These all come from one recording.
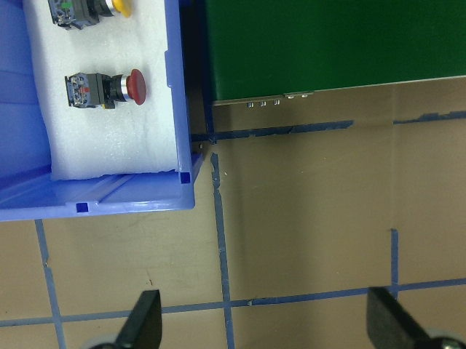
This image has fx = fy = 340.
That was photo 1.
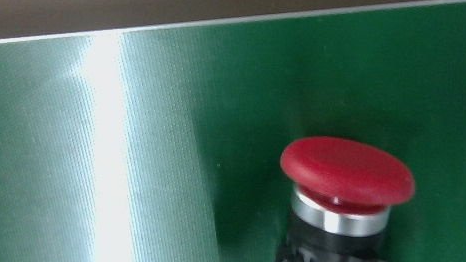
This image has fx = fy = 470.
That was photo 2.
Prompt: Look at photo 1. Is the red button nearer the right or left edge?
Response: left

